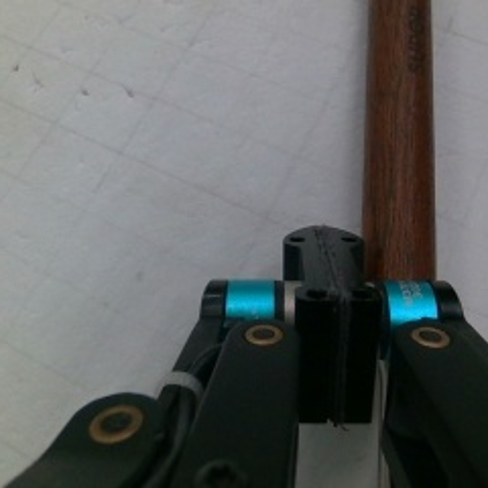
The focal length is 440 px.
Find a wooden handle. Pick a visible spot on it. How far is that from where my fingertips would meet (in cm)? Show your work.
Where the fingertips would meet: at (314, 273), depth ≈ 11.4 cm
Wooden handle: at (401, 139), depth ≈ 11.2 cm
Ahead = object depth - fingertip depth = 11.2 - 11.4 = -0.2 cm
Right of the fingertips ≈ 2.2 cm
Down from the fingertips ≈ -3.4 cm
Distance = sqrt(ahead^2 + right^2 + down^2) = sqrt((-0.2)^2 + 2.2^2 + (-3.4)^2) = 4.1 cm
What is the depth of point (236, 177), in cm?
12.4
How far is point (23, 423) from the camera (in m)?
0.107
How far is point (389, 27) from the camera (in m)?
0.123
